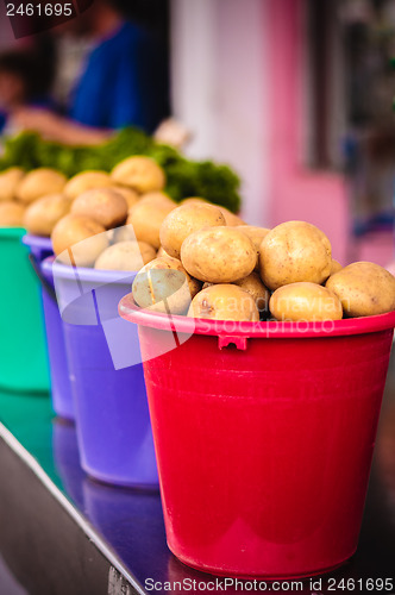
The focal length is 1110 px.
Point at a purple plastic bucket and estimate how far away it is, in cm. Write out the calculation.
Position in the image: (106, 376)
Edges: (85, 269), (127, 486)
Apparent size = sqrt((127 - 85)**2 + (486 - 269)**2) = 221 px
True size ~ 26.6 cm
Depth = focal length * true size / apparent size = 1110 * 26.6 / 221 = 133.6 cm
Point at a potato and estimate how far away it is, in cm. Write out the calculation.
Position in the image: (218, 255)
Edges: (181, 252), (256, 257)
Apparent size = sqrt((256 - 181)**2 + (257 - 252)**2) = 75 px
True size ~ 7.7 cm
Depth = focal length * true size / apparent size = 1110 * 7.7 / 75 = 114.0 cm
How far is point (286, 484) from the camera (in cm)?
111.1
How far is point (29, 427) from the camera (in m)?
1.55
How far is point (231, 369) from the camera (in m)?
1.09
